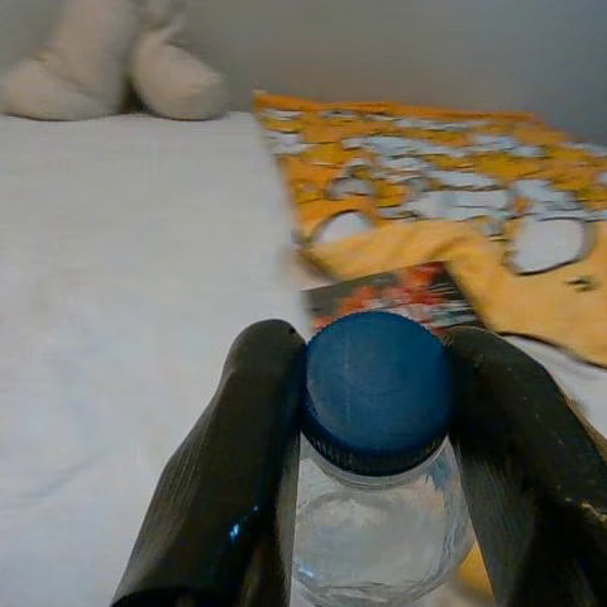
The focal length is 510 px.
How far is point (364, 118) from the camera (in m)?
1.159
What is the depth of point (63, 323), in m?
0.433
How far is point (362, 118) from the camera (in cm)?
115.7
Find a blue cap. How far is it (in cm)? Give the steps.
Position in the image: (377, 388)
Edges: (378, 311), (378, 476)
Size in the image = 476 - 311 = 165 px
Real size ≈ 3.0 cm
Depth = focal length * real size / size in the image = 510 * 3.0 / 165 = 9.3 cm
